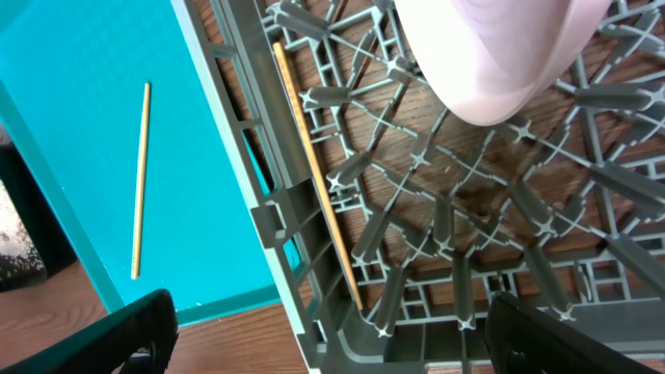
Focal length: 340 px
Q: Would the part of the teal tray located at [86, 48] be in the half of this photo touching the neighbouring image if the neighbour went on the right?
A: no
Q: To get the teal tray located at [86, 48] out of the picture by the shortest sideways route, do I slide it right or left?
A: left
